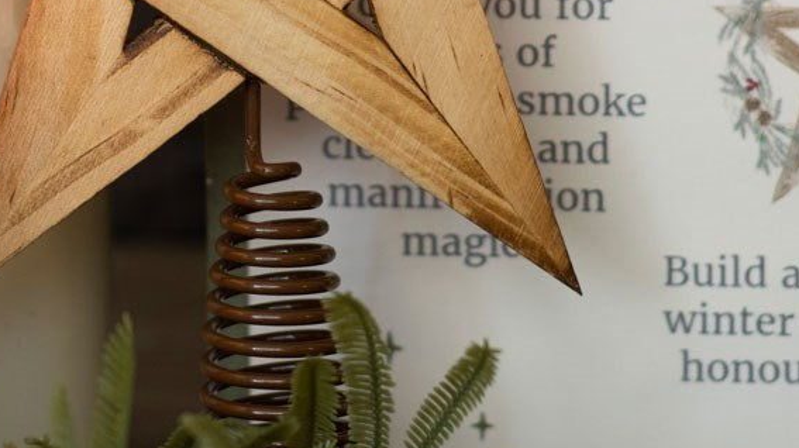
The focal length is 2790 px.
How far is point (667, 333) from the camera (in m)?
0.524
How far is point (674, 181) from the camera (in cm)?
52.3
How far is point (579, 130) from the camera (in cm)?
52.4
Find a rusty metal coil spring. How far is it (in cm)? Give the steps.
Position in the image: (265, 286)
Opposite edges: (254, 421), (257, 83)
Apparent size = √((257 − 254)² + (421 − 83)²) = 338 px
True size ≈ 6.1 cm
Distance from the camera = focal length × true size / apparent size = 2790 × 6.1 / 338 = 50.4 cm
